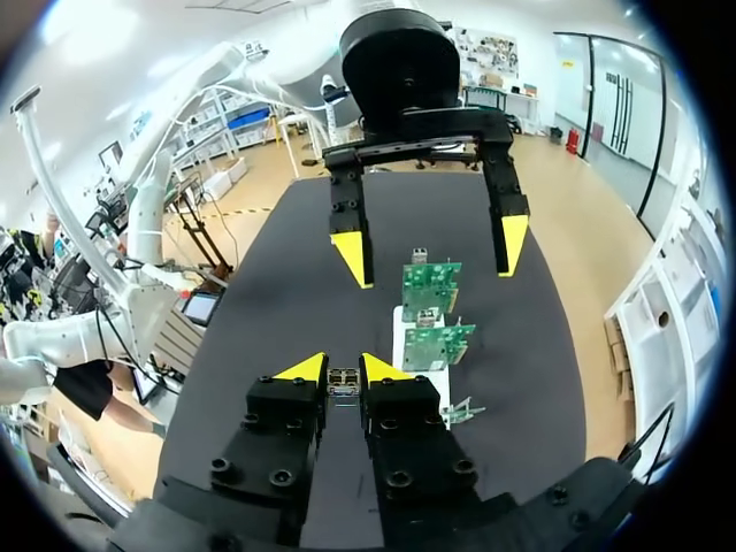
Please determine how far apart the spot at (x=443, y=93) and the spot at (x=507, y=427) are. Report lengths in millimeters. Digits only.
367
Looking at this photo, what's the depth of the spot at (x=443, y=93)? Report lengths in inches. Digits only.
4.5
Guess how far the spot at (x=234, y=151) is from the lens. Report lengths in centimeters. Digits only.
401.8
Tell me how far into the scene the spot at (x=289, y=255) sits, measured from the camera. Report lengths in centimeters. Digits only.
52.7
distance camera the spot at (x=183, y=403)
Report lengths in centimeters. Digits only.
31.0
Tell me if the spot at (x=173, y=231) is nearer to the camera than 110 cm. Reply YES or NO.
NO.
